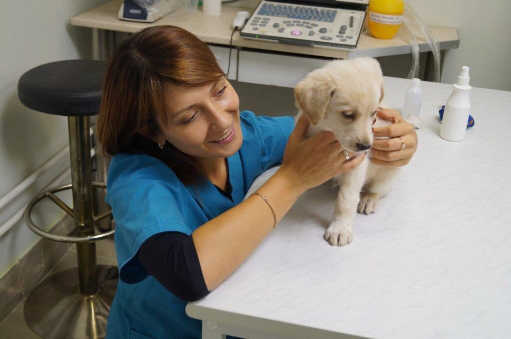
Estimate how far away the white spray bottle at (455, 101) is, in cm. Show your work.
Edges: (466, 66), (449, 141)
Physical span ≈ 21.0 cm
Span in pixels = √((466 - 449)² + (141 - 66)²) = 77 px
Focal length ≈ 520 px
Distance from the camera = focal length × physical span / span in pixels = 520 × 21.0 / 77 = 141.8 cm
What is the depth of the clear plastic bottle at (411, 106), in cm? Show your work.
Edges: (418, 78), (415, 127)
Physical span ≈ 14.5 cm
Span in pixels = √((418 - 415)² + (127 - 78)²) = 49 px
Distance from the camera = focal length × physical span / span in pixels = 520 × 14.5 / 49 = 153.9 cm
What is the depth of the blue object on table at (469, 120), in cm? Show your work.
Edges: (438, 111), (474, 125)
Physical span ≈ 11.3 cm
Span in pixels = √((474 - 438)² + (125 - 111)²) = 39 px
Distance from the camera = focal length × physical span / span in pixels = 520 × 11.3 / 39 = 150.7 cm
